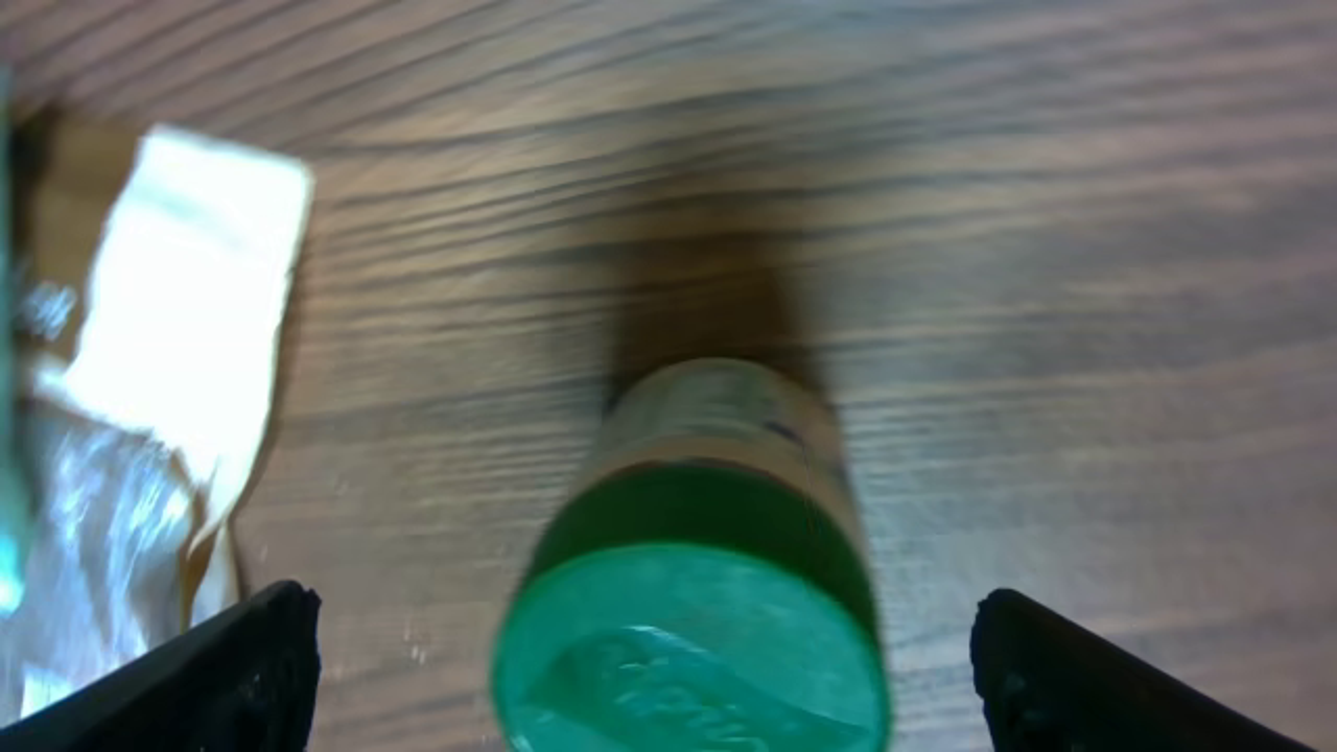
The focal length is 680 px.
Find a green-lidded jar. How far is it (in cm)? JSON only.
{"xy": [690, 636], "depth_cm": 9.7}
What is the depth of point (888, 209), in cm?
15.7
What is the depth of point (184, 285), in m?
0.17
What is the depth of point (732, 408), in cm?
13.7
